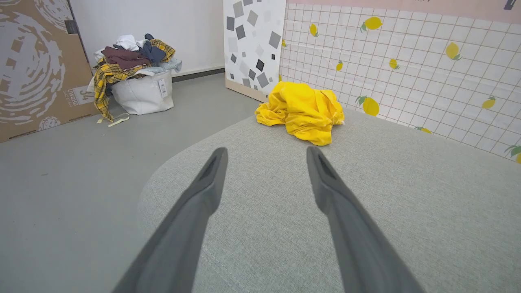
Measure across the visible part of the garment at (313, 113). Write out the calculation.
Physical span ≈ 16.7 cm
Endpoints: (268, 96), (339, 124)
Apparent span = √((339 − 268)² + (124 − 96)²) = 76 px
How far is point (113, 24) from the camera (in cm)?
127.6
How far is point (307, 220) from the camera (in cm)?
25.0
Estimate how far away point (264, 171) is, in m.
0.321
